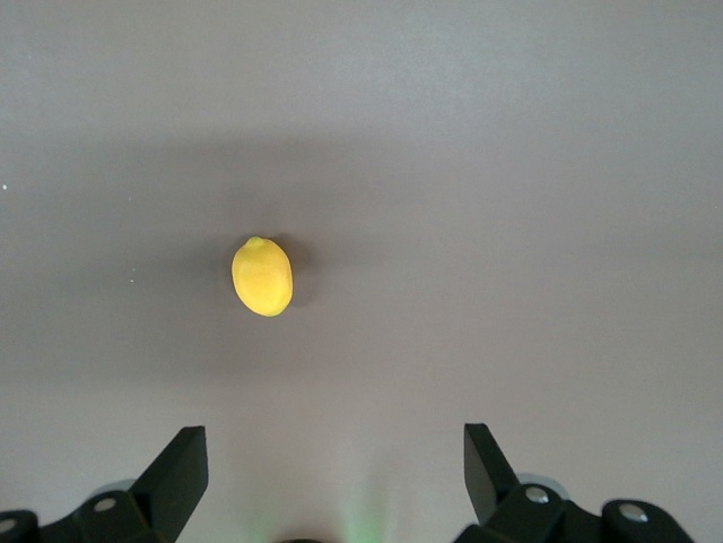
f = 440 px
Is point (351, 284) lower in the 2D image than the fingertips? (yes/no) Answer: no
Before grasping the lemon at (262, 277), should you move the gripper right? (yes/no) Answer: no
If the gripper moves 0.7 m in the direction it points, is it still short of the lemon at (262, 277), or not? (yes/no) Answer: no
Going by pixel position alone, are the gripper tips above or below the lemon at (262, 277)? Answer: below
